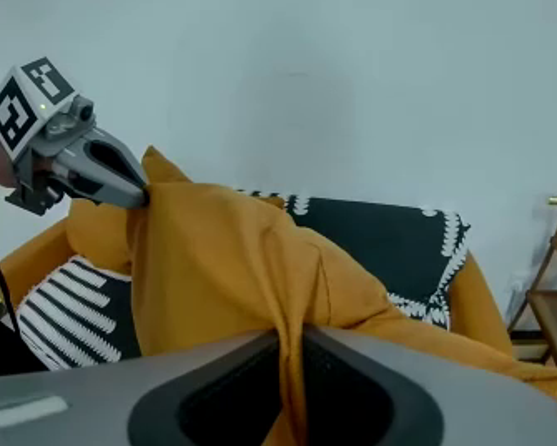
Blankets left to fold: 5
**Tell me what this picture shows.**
Grippers are holding a mustard-coloured cloth in front of a seat with patterned cushions, against a pale wall.

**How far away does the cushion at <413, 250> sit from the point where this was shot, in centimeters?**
Depth: 69.2 cm.

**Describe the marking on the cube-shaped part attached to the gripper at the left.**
It has black-and-white square marker patterns on its faces.

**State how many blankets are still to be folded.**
There are 5 blankets left to fold.

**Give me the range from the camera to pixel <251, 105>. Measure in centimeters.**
Depth: 72.5 cm.

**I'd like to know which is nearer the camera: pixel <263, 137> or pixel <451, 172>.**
The nearer one is pixel <451, 172>.

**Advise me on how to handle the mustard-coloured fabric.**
Grip it firmly by an edge and lift it slowly so it doesn't snag or bunch up.

